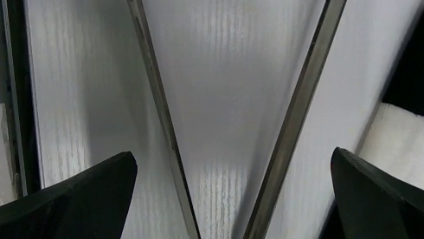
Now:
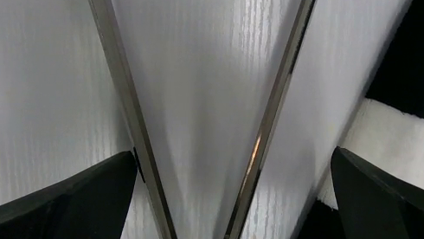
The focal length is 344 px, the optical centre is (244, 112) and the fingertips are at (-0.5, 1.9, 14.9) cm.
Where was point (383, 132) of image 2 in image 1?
[400, 131]
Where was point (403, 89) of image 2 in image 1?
[415, 94]
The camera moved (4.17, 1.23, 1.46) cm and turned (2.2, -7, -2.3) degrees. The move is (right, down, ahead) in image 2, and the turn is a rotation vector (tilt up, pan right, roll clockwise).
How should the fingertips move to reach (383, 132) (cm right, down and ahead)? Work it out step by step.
Match in image 1: (400, 131)
Lens distortion: small
Without the rotation = (400, 131) rotated by (-2.2, 7, 2.3) degrees = (453, 154)
Disparity in x = 453 - 383 = 70 px
Pixels from centre = 453 - 244 = 209 px
Depth = (focal length × move right - pixels from centre × move ahead) / disparity = (344 × 4.17 - 209 × 1.46) / 70 = (1434.48 - 305.14) / 70 = 1129.34 / 70 = 16.1 cm
Right of the camera = (x - centre x) × depth / focal length = (383 - 244) × 16.1 / 344 = 6.5 cm
Down from the camera = (y - centre y) × depth / focal length = (132 - 112) × 16.1 / 344 = 0.9 cm
From the fingertips = (right, down, depth) - fingertips = (6.5, 0.9, 16.1) - (-0.5, 1.9, 14.9) = (7.0, -1.0, 1.2) cm
Would closing now pinch that exact spot? no
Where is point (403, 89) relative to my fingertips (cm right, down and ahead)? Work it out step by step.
Match in image 1: (415, 94)
Lens distortion: small
Without the rotation = (415, 94) rotated by (-2.2, 7, 2.3) degrees = (471, 115)
Disparity in x = 471 - 403 = 68 px
Pixels from centre = 471 - 244 = 227 px
Depth = (focal length × move right - pixels from centre × move ahead) / disparity = (344 × 4.17 - 227 × 1.46) / 68 = (1434.48 - 331.42) / 68 = 1103.06 / 68 = 16.2 cm
Right of the camera = (x - centre x) × depth / focal length = (403 - 244) × 16.2 / 344 = 7.5 cm
Down from the camera = (y - centre y) × depth / focal length = (89 - 112) × 16.2 / 344 = -1.1 cm
From the fingertips = (right, down, depth) - fingertips = (7.5, -1.1, 16.2) - (-0.5, 1.9, 14.9) = (8.0, -3.0, 1.3) cm
Would closing now pinch that exact spot? no
